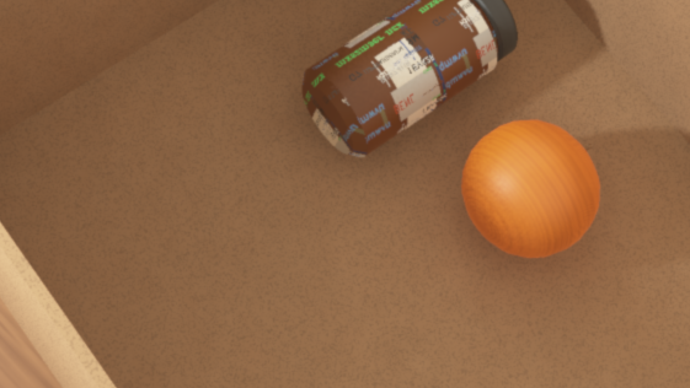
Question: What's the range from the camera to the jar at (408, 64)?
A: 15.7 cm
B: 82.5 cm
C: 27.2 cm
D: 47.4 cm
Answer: B

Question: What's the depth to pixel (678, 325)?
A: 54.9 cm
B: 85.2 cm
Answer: B

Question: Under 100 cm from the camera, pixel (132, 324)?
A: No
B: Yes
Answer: B

